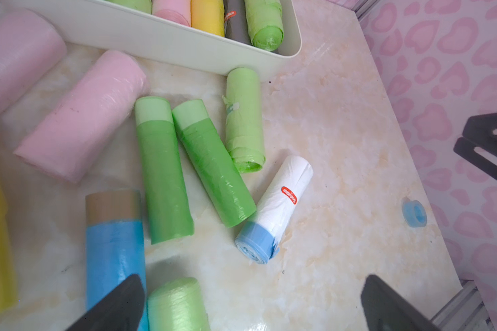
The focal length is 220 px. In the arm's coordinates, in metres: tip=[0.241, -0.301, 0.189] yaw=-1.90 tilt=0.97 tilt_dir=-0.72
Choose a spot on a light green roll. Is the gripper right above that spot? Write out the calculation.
Light green roll: at (242, 100)
Where the gripper would land: (172, 271)
Offset right in the image ≈ 0.056 m
Offset up in the image ≈ 0.194 m
Image right, in the arm's axes = (cos(yaw), sin(yaw)) = (cos(-1.90), sin(-1.90)) = (-0.323, -0.946)
Image up, in the arm's axes = (-sin(yaw), cos(yaw)) = (0.946, -0.323)
Move = offset right × image right + offset up × image up = 0.056 × (-0.323, -0.946) + 0.194 × (0.946, -0.323) = (0.165, -0.116) m
New position = tip + move = (0.241, -0.301) + (0.165, -0.116) = (0.406, -0.417) m
Length of the move = √(0.165² + (-0.116)²) = 0.202 m
Lined up (within 0.02 m)? 0.202 ≥ 0.02, so no
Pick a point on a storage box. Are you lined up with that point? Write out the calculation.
Storage box: at (93, 22)
Where the gripper would land: (172, 271)
Offset right in the image ≈ -0.116 m
Offset up in the image ≈ 0.220 m
Image right, in the arm's axes = (cos(yaw), sin(yaw)) = (cos(-1.90), sin(-1.90)) = (-0.323, -0.946)
Image up, in the arm's axes = (-sin(yaw), cos(yaw)) = (0.946, -0.323)
Move = offset right × image right + offset up × image up = -0.116 × (-0.323, -0.946) + 0.220 × (0.946, -0.323) = (0.246, 0.039) m
New position = tip + move = (0.241, -0.301) + (0.246, 0.039) = (0.487, -0.262) m
Length of the move = √(0.246² + 0.039²) = 0.249 m
Lined up (within 0.02 m)? 0.249 ≥ 0.02, so no
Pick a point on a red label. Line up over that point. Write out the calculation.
Red label: at (287, 192)
Where the gripper would land: (172, 271)
Offset right in the image ≈ 0.124 m
Offset up in the image ≈ 0.086 m
Image right, in the arm's axes = (cos(yaw), sin(yaw)) = (cos(-1.90), sin(-1.90)) = (-0.323, -0.946)
Image up, in the arm's axes = (-sin(yaw), cos(yaw)) = (0.946, -0.323)
Move = offset right × image right + offset up × image up = 0.124 × (-0.323, -0.946) + 0.086 × (0.946, -0.323) = (0.041, -0.145) m
New position = tip + move = (0.241, -0.301) + (0.041, -0.145) = (0.282, -0.446) m
Length of the move = √(0.041² + (-0.145)²) = 0.151 m
Lined up before moving (within 0.02 m)? 0.151 ≥ 0.02, so no
